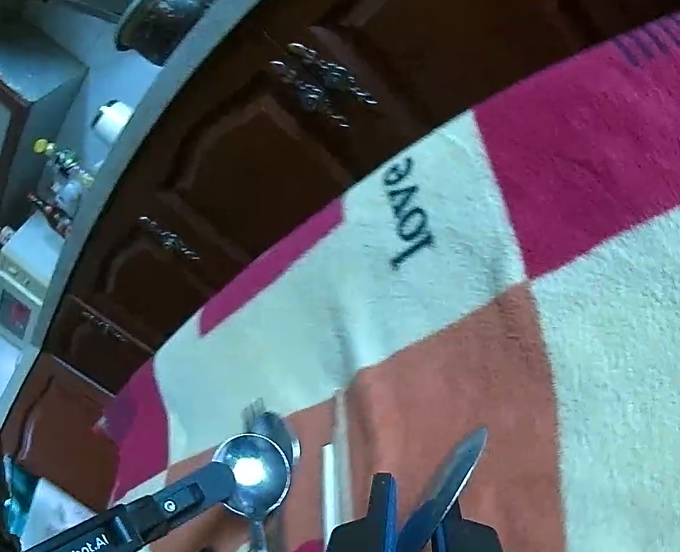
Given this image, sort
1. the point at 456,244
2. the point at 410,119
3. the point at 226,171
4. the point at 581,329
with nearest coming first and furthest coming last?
the point at 581,329, the point at 456,244, the point at 410,119, the point at 226,171

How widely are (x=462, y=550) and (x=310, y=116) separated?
615 millimetres

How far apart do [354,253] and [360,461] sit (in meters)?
0.105

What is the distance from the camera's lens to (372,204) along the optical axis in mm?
228

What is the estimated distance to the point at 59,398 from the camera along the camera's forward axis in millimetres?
1143

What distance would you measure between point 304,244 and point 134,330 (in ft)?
3.068

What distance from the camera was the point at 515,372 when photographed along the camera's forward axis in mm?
145

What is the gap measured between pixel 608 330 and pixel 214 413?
270 mm

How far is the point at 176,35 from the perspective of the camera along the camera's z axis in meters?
0.714

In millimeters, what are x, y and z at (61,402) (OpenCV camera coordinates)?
(-900, 333, 1143)

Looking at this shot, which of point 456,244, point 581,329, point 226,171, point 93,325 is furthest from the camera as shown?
point 93,325

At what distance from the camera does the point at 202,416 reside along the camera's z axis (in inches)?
12.60

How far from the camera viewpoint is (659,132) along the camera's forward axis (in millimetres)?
134

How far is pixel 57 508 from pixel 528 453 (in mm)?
310

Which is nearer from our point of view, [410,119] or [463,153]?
[463,153]

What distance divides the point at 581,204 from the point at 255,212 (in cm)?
64.5

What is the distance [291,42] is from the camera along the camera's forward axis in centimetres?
53.8

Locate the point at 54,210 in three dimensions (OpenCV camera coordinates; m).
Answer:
(-0.919, -0.266, 1.191)

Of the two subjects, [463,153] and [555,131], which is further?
[463,153]

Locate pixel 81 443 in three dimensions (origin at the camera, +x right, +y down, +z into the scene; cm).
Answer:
(-83.4, 46.1, 113.1)

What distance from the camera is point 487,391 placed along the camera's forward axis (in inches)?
5.87

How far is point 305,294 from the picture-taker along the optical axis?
9.90 inches

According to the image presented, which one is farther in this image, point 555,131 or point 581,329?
point 555,131
